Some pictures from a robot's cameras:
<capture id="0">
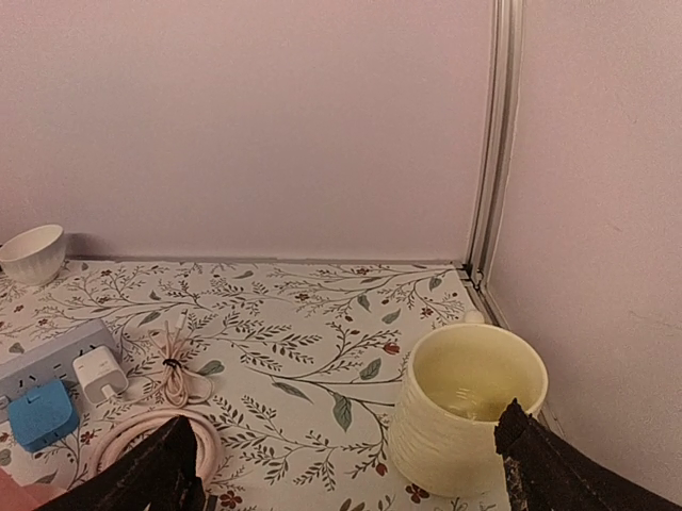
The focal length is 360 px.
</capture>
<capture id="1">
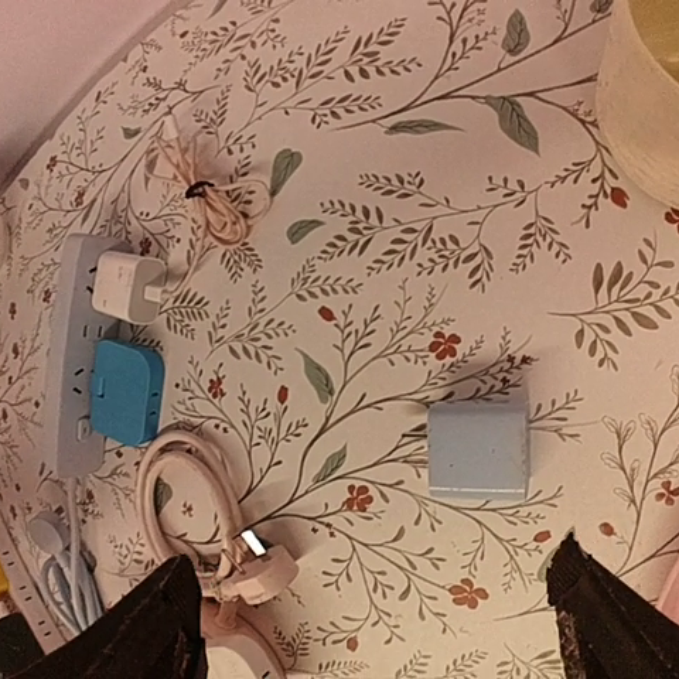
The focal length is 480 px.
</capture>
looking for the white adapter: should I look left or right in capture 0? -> left
